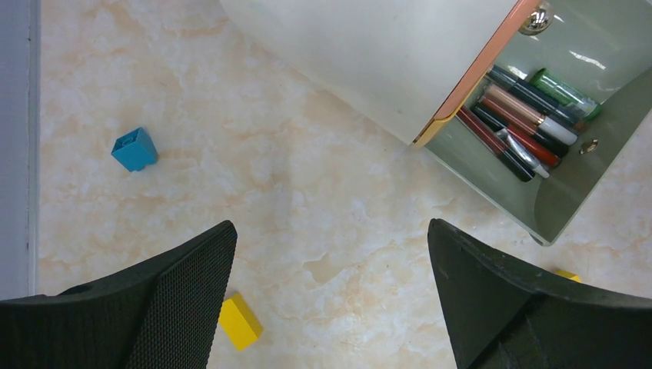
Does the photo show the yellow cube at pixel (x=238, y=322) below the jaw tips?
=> Yes
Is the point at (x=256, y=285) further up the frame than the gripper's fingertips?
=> No
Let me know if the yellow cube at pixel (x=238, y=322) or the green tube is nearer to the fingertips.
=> The yellow cube
